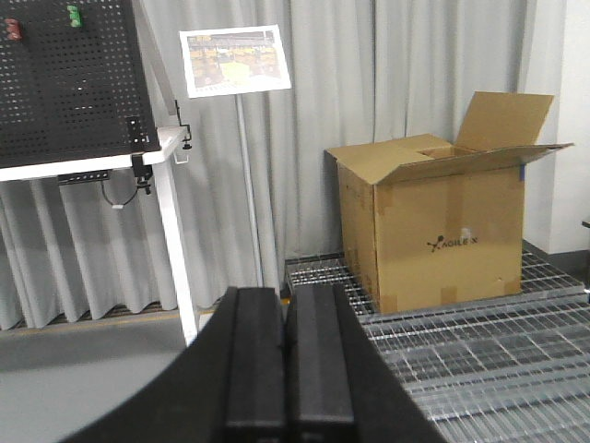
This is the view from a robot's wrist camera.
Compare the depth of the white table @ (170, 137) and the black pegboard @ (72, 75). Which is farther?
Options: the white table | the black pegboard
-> the white table
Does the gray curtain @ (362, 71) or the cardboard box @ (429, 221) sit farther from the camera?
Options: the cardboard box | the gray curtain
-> the gray curtain
